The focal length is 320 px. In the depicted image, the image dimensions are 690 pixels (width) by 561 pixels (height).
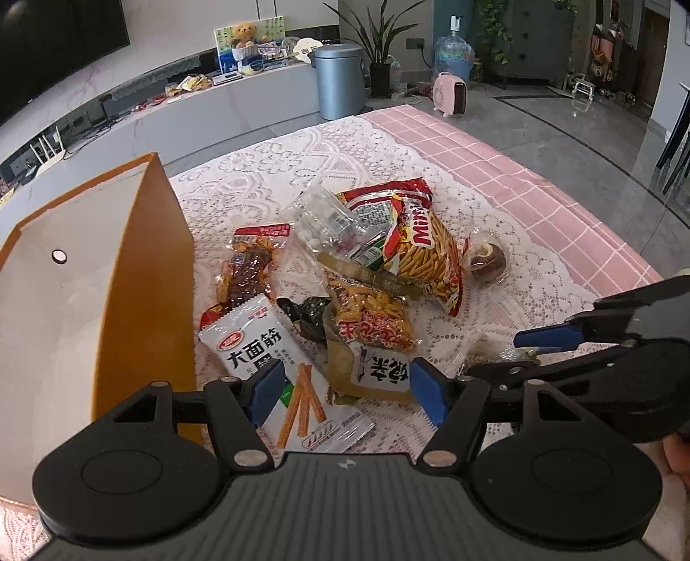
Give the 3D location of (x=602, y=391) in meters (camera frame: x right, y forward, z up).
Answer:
(0.093, 0.084, -0.037)

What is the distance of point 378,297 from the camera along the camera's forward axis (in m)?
0.228

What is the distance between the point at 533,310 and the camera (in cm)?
25.2

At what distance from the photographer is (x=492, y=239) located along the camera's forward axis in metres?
0.264

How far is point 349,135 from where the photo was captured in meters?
0.478

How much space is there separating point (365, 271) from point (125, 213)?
25.8cm

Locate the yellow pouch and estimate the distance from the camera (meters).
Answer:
(371, 351), 0.208 meters

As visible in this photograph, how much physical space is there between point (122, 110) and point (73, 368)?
72.59 inches

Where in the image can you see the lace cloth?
(276, 173)

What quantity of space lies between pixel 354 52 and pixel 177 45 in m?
0.928

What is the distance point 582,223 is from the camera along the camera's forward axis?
12.48 inches

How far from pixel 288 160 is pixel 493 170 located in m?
0.294

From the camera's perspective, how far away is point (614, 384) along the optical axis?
8.3 centimetres

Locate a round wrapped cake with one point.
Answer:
(487, 259)

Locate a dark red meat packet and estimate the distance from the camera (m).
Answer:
[248, 270], 0.280 m

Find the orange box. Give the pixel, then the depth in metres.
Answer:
[142, 281], 0.179 metres

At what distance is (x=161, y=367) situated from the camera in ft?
0.569

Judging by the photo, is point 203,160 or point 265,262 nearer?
point 265,262

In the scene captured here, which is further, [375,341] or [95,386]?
[375,341]

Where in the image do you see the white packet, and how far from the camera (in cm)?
[293, 353], 22.4 cm

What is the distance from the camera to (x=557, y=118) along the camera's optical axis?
1.663m

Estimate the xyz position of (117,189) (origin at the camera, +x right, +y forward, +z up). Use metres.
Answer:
(-0.228, 0.253, 0.100)

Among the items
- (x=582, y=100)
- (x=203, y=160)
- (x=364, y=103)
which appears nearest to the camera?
(x=203, y=160)
